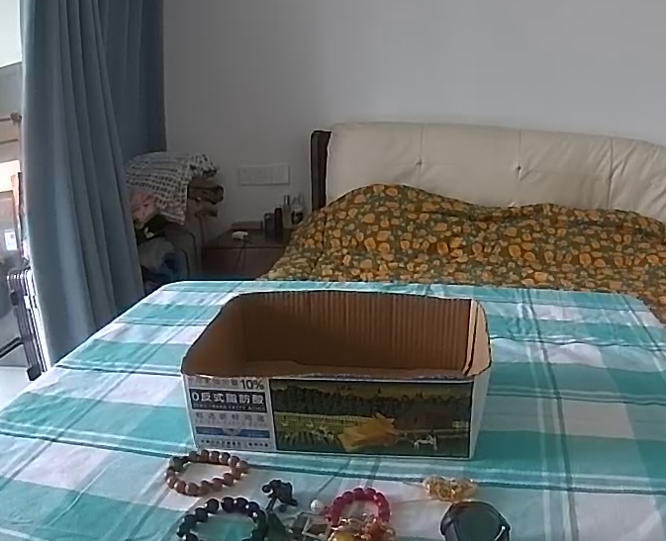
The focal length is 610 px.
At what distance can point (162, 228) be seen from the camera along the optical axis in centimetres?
265.0

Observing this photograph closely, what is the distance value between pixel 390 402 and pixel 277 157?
98.91 inches

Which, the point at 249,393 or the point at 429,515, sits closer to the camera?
the point at 429,515

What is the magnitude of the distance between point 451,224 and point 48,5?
69.19 inches

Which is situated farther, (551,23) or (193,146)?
(193,146)

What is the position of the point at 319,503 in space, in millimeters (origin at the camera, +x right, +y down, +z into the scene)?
(-13, 188, 466)

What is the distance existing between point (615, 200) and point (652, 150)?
305mm

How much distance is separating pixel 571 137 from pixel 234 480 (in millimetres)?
2425

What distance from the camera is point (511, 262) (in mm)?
2217

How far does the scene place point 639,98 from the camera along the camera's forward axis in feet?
8.190

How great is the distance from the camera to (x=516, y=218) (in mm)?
2439

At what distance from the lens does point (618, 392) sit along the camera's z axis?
0.646 m

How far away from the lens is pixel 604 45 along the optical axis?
246.9 cm

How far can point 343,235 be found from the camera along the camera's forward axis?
2.438 metres

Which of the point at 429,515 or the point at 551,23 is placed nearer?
the point at 429,515

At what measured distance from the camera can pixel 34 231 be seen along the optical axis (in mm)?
1953

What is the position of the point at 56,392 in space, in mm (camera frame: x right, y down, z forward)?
(-352, 141, 705)

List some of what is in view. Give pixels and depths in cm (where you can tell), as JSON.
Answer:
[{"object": "dark bead bracelet", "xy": [225, 527]}, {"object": "brown bead bracelet", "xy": [207, 471]}, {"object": "green checked cloth", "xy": [630, 495], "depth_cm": 45.6}, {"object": "open cardboard box", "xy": [333, 397], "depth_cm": 53.2}, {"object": "red bead bracelet", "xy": [358, 502]}, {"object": "orange-patterned cover", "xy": [581, 248], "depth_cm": 228.5}]
